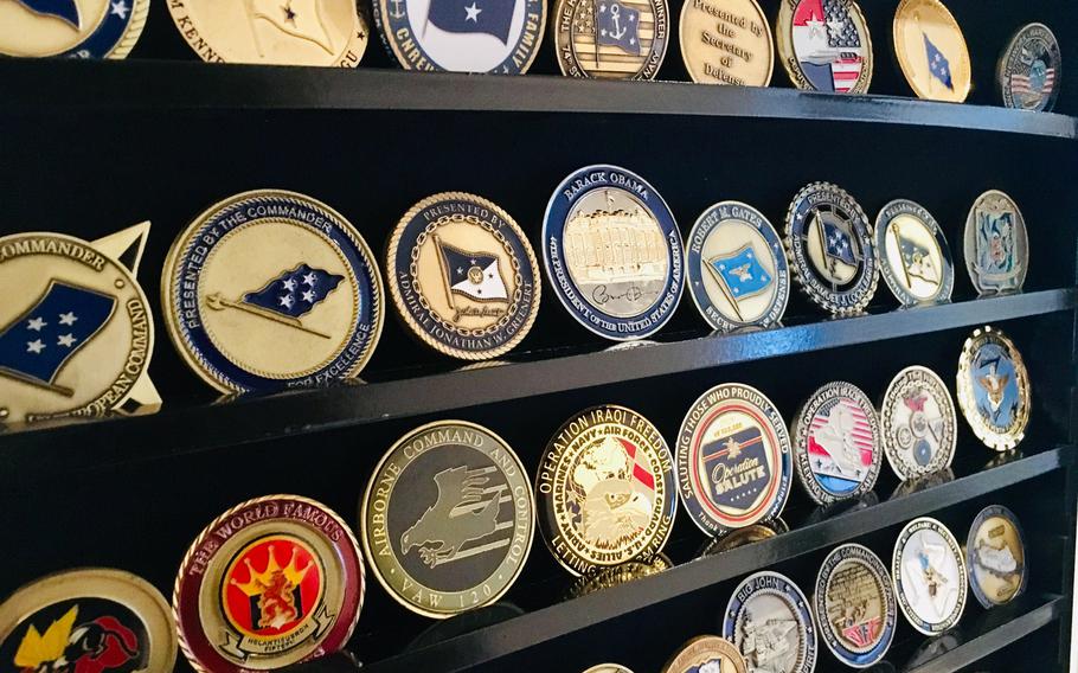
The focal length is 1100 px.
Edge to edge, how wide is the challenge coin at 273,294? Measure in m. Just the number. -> 0.048
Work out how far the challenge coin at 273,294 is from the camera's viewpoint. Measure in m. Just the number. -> 0.235
